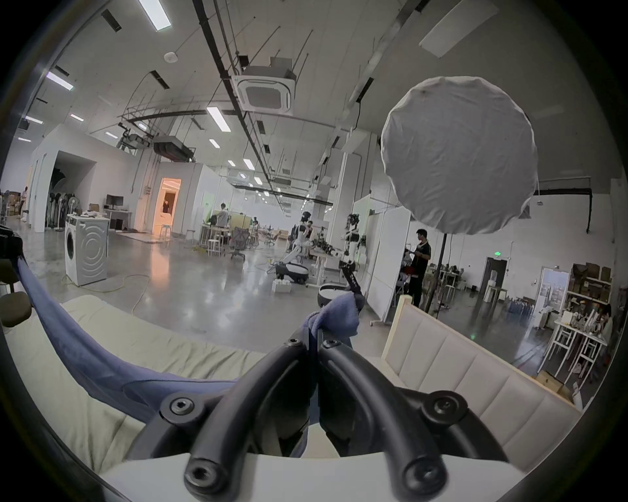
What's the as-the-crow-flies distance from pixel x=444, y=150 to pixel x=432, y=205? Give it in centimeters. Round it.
Roughly 30 centimeters in a straight line.
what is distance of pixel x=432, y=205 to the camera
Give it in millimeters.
822 millimeters.
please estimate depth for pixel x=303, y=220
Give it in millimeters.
About 3959 millimeters.
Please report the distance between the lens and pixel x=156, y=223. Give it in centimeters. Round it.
About 536 centimeters.
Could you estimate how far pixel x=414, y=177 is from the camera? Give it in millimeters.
Its depth is about 786 millimeters.
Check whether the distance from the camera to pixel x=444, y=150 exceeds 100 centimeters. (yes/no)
No
